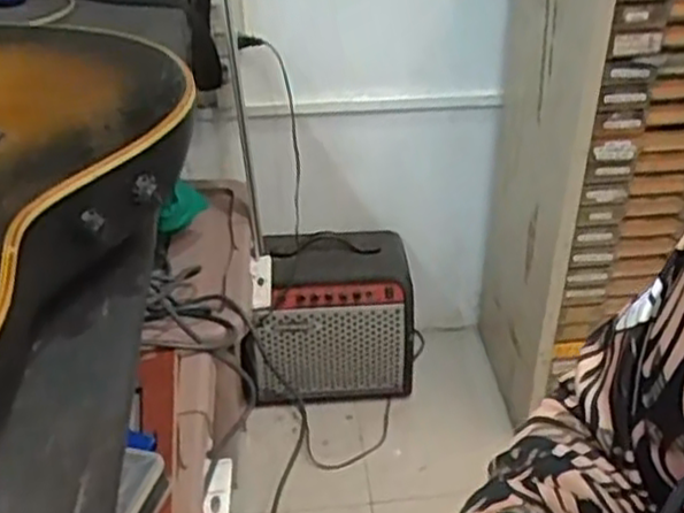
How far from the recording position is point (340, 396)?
153.2cm

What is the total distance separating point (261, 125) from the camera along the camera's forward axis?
1421 millimetres

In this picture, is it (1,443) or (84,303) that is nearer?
(1,443)

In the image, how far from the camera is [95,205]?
53.6 cm

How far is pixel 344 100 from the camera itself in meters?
1.383

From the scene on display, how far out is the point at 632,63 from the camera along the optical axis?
103.5 cm

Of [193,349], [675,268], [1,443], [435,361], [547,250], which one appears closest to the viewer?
[675,268]

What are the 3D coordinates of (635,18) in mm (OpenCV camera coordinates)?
(365, -295, 1005)

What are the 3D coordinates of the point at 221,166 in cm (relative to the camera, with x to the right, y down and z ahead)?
(-21.0, -15.7, 143.6)

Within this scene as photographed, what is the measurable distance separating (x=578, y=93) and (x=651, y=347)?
797 millimetres

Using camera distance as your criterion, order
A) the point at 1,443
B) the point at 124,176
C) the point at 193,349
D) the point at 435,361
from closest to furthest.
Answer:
the point at 1,443 < the point at 124,176 < the point at 193,349 < the point at 435,361

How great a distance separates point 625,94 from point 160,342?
2.262 feet

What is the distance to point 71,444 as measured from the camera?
468 mm

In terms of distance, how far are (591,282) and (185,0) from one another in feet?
2.423

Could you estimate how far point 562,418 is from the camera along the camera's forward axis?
1.367ft

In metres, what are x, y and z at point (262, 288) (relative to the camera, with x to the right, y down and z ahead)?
(-0.129, 0.052, 1.341)

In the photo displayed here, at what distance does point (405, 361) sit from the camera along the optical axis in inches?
59.56

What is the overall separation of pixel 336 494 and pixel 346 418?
0.162 m

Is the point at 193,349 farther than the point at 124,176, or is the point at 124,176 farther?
the point at 193,349

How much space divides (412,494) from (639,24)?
0.828 metres

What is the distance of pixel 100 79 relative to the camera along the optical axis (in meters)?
0.640

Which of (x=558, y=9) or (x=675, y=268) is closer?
(x=675, y=268)

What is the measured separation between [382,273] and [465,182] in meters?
0.251
